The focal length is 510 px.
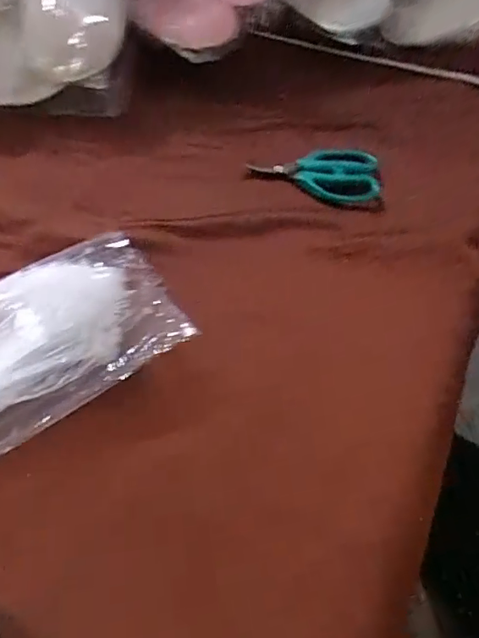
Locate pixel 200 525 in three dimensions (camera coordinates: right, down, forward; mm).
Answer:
(-26, 142, 352)

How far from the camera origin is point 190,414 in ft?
1.243

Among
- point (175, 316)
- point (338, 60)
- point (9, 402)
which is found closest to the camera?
point (9, 402)

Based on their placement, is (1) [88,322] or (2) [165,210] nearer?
(1) [88,322]

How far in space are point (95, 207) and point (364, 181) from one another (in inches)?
10.81

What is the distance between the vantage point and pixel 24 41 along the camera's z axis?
1.898 feet

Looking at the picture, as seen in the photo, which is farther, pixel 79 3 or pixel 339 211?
pixel 79 3

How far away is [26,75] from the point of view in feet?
1.949

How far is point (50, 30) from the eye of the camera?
0.593 metres

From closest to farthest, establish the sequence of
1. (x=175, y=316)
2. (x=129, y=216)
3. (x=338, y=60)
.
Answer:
1. (x=175, y=316)
2. (x=129, y=216)
3. (x=338, y=60)

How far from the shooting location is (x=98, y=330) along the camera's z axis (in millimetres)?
391

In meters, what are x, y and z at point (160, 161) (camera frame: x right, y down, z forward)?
(-0.085, -0.170, 0.552)

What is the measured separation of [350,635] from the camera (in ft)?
1.062

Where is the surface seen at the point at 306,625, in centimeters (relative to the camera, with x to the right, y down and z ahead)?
(4.3, 19.5, 32.7)

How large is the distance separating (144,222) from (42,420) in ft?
0.724

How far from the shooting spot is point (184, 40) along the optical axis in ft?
2.209

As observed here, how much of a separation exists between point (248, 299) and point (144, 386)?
12.8 centimetres

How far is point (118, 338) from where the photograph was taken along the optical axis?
0.394 meters

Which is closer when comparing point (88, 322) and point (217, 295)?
point (88, 322)

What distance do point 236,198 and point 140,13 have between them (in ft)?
1.020

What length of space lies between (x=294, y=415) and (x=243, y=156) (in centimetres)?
30.6

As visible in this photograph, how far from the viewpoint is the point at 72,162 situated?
529 millimetres

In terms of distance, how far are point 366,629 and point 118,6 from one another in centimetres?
70.5
